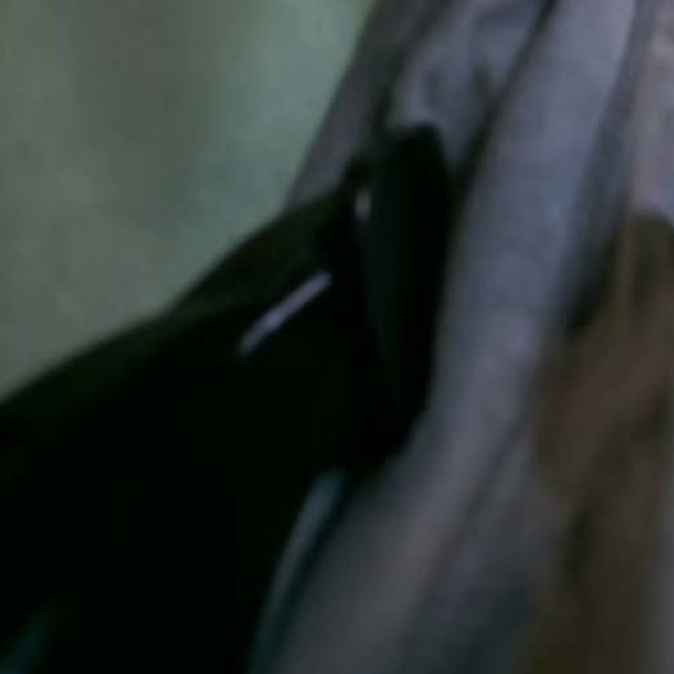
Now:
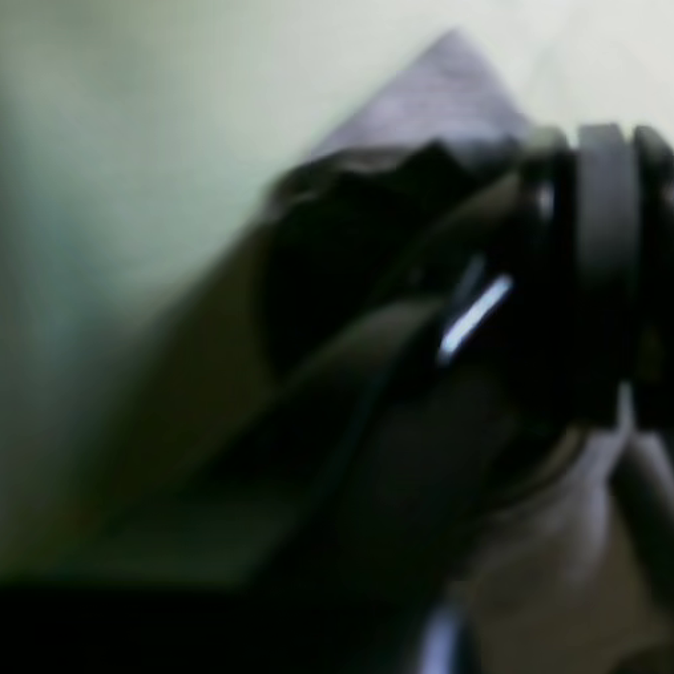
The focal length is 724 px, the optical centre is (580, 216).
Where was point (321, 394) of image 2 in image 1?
on the gripper
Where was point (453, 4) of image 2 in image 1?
out of view
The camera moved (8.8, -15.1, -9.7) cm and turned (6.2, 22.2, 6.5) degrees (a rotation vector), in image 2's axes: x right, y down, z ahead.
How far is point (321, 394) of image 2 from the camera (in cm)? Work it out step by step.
Same point in image 1: it moves with the camera, so can't triangulate
Depth ≈ 7.0 cm
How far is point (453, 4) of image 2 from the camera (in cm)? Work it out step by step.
Same point in image 1: out of view, so can't triangulate
Depth ≈ 34.6 cm
